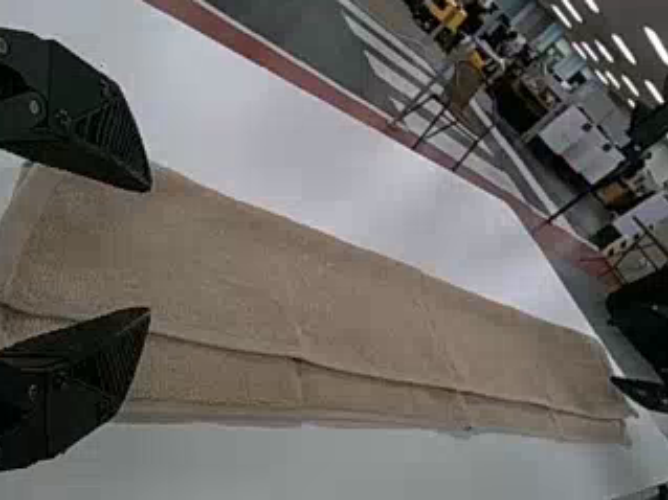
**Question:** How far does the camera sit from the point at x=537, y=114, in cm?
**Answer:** Approximately 712.4 cm.

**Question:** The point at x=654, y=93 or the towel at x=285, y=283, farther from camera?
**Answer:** The farther one is the point at x=654, y=93.

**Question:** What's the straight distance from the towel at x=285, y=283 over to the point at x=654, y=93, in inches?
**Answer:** Just about 306.4 in.

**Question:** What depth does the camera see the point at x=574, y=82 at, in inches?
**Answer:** Around 268.2 in.

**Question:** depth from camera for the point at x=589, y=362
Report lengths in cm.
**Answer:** It's roughly 72.4 cm from the lens.

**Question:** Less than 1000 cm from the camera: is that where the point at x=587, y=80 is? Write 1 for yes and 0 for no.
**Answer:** 1

